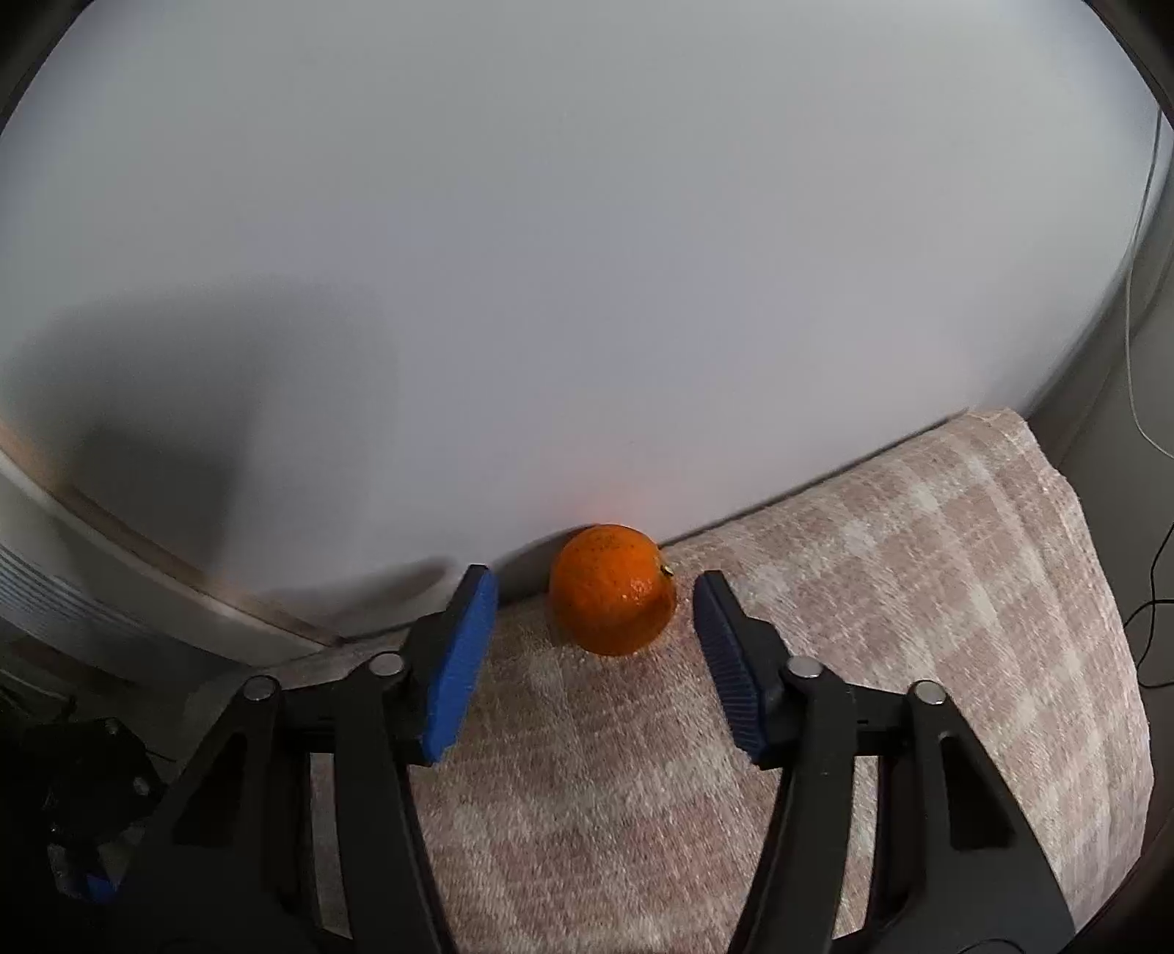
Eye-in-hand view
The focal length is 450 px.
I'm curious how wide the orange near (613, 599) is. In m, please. 0.035 m
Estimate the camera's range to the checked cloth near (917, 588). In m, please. 0.123 m
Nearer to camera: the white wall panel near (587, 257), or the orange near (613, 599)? the white wall panel
